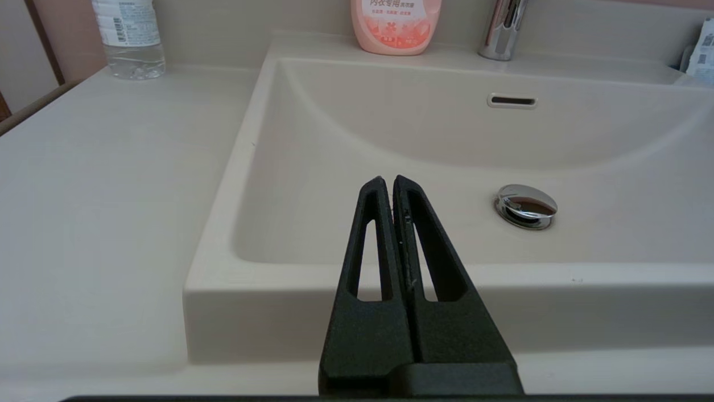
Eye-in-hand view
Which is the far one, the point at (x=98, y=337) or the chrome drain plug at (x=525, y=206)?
the chrome drain plug at (x=525, y=206)
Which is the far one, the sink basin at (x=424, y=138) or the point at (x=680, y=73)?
the point at (x=680, y=73)
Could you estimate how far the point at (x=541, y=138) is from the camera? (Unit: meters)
0.480 meters
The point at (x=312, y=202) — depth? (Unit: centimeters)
34.9 centimeters
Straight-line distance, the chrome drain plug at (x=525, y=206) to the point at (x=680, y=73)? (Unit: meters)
0.364 meters
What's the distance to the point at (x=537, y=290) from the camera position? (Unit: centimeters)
17.7 centimeters
